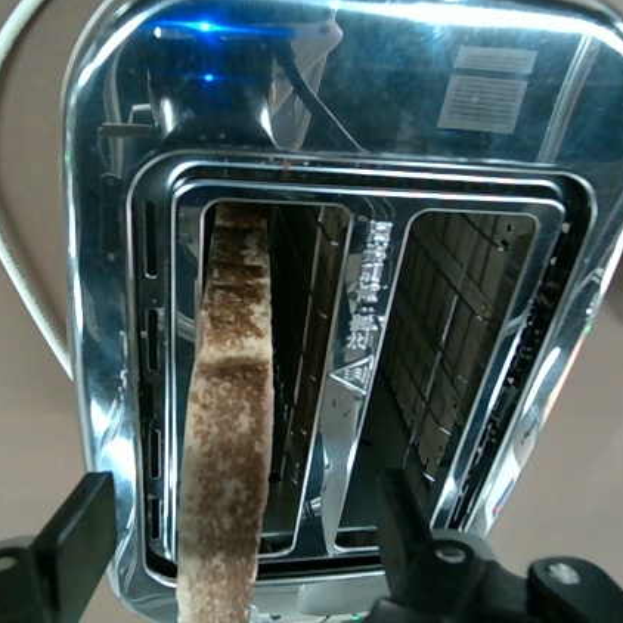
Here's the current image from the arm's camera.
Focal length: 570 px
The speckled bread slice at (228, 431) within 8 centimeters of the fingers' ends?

yep

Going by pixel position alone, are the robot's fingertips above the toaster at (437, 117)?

Nope.

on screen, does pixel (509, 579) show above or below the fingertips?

In the picture, pixel (509, 579) is below the fingertips.

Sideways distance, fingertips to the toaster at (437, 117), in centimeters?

Just about 4.5 centimeters right.

